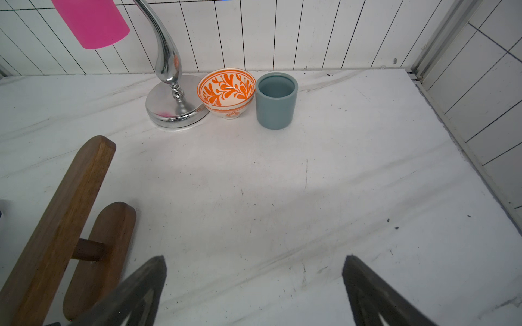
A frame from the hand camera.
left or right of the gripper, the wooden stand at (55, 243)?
Left

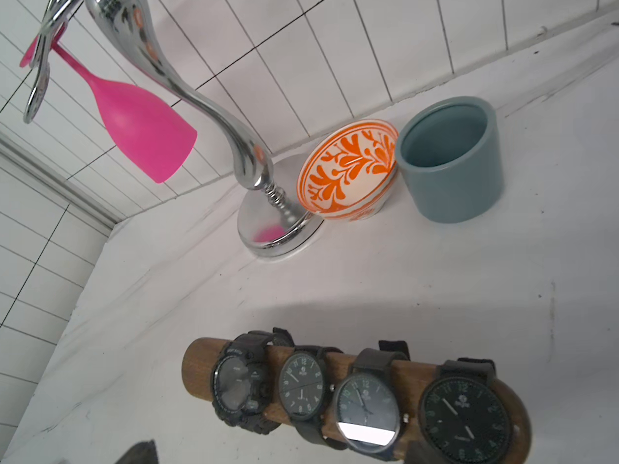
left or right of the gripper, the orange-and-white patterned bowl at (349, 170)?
Right

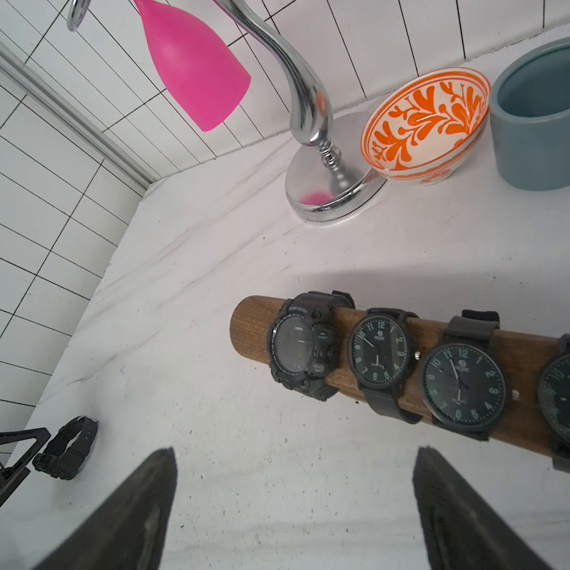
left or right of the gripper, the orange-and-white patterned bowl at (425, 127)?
Right

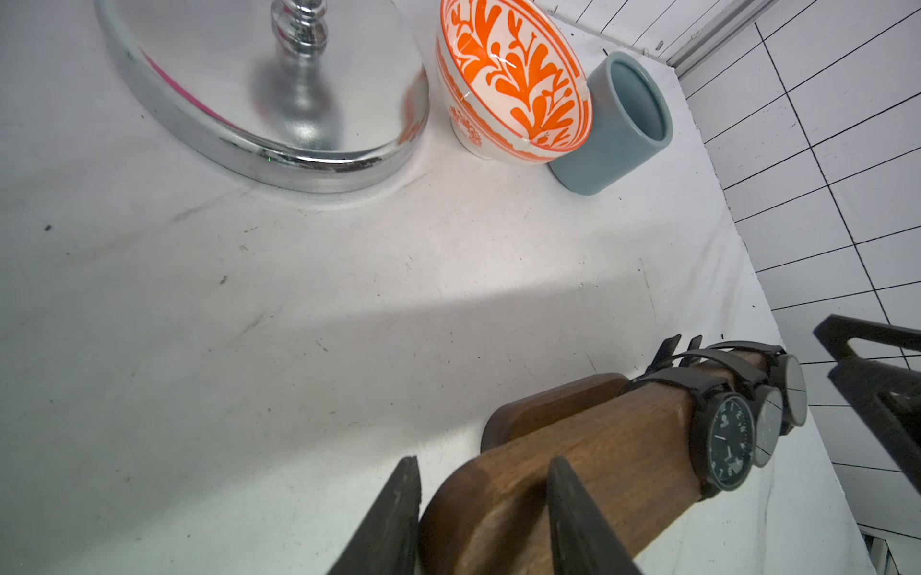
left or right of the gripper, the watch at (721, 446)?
Right

